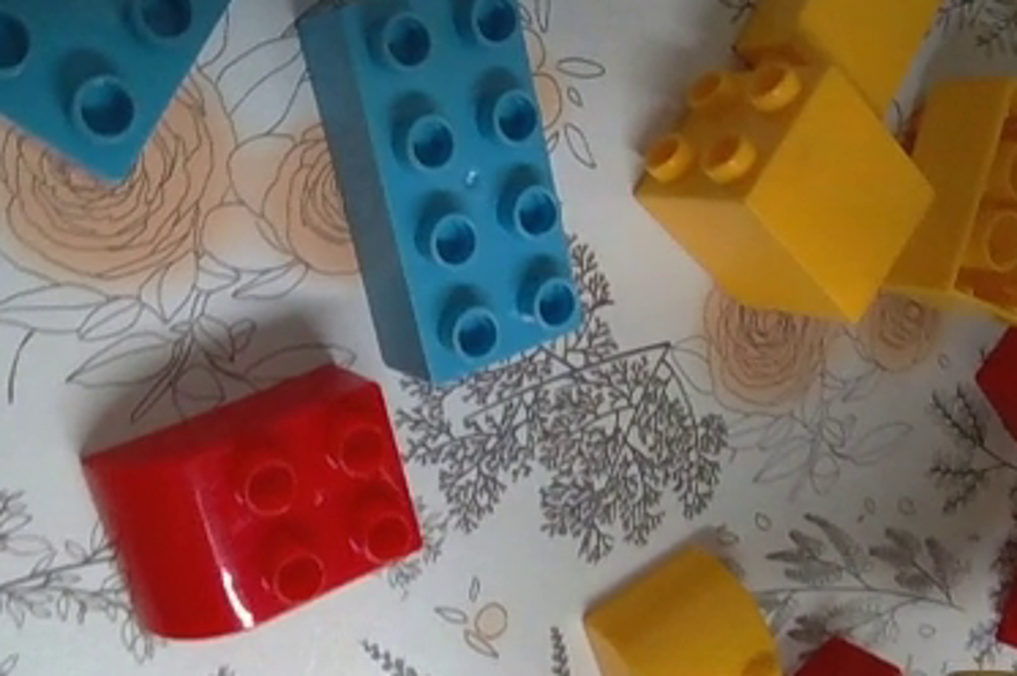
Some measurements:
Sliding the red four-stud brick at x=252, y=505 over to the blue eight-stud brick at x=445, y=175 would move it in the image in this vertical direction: up.
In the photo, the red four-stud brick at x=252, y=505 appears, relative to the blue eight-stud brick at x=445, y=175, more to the left.
